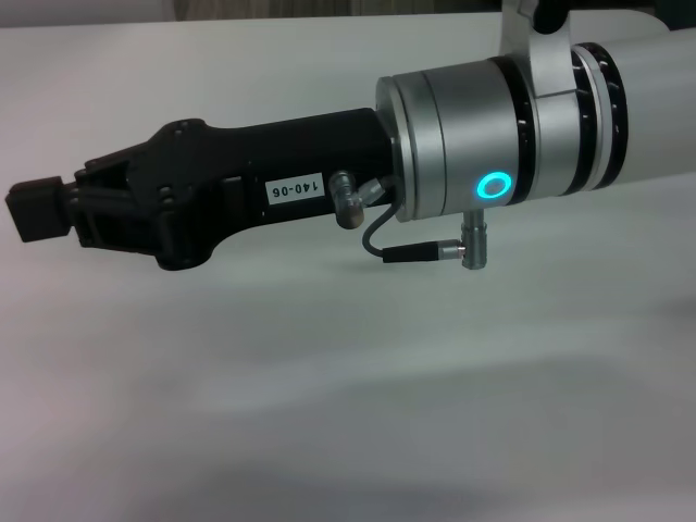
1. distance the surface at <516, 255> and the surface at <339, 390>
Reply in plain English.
Straight line: 0.125 m.
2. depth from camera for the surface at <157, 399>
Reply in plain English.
The camera is 0.320 m from the surface at <157, 399>.
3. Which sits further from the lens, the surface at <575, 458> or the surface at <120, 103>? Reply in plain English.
The surface at <120, 103>, it's more distant.
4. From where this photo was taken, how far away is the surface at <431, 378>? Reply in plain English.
Looks like 0.319 m.
